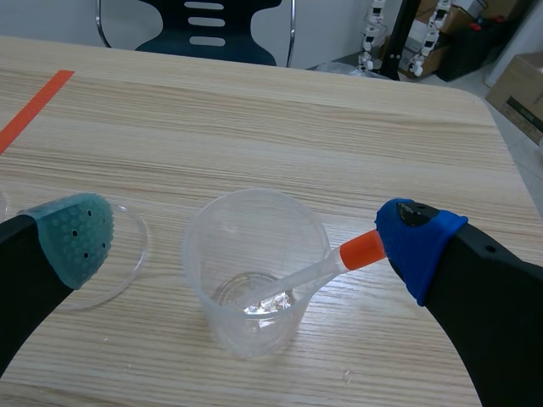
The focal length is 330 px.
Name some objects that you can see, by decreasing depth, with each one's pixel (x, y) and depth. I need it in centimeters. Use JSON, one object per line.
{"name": "cardboard box", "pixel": [431, 64], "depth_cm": 167.2}
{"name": "clear plastic bag", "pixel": [333, 67], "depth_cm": 156.2}
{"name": "cardboard box", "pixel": [456, 19], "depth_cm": 156.0}
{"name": "cardboard box", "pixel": [517, 94], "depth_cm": 151.8}
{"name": "black chair", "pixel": [207, 29], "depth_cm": 97.6}
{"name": "orange tape strip", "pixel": [12, 131], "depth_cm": 33.7}
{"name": "clear petri dish", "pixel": [126, 256], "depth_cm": 26.1}
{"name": "clear plastic cup", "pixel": [243, 241], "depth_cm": 22.2}

